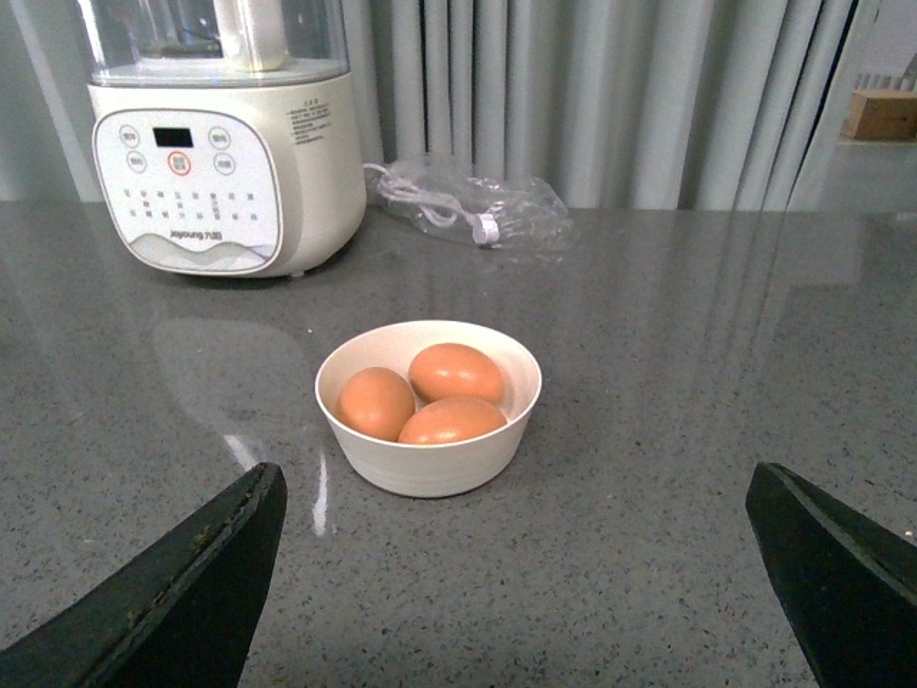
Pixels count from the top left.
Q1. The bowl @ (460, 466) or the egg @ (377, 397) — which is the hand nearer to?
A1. the bowl

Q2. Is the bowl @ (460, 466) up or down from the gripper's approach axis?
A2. down

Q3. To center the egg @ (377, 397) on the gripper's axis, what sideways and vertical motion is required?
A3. 5.1 cm to the left, 9.7 cm down

